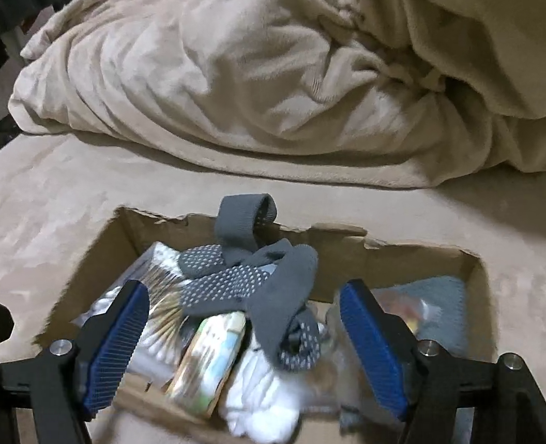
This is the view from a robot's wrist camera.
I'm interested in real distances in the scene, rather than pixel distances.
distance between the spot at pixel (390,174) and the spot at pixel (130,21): 451 mm
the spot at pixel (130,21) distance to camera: 400 mm
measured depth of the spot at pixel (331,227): 178 mm
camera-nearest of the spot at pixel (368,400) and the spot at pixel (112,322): The spot at pixel (112,322)
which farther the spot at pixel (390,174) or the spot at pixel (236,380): The spot at pixel (390,174)
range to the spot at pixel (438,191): 285 mm
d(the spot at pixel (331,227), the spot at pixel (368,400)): 96 mm
